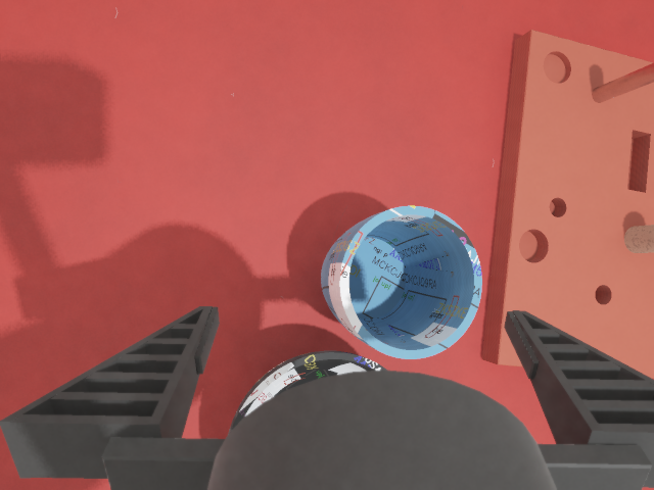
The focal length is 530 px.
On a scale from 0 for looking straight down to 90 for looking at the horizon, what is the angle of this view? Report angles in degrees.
15
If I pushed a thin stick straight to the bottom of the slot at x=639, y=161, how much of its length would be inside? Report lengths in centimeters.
1.3
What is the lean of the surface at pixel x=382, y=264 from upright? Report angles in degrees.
90
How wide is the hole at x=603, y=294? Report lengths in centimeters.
1.2
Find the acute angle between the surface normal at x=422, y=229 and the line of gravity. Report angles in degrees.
86
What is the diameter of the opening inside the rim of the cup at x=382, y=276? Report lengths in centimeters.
5.8
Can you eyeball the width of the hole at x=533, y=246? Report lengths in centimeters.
1.9
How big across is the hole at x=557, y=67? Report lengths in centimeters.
1.9
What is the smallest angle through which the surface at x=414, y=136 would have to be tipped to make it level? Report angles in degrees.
0
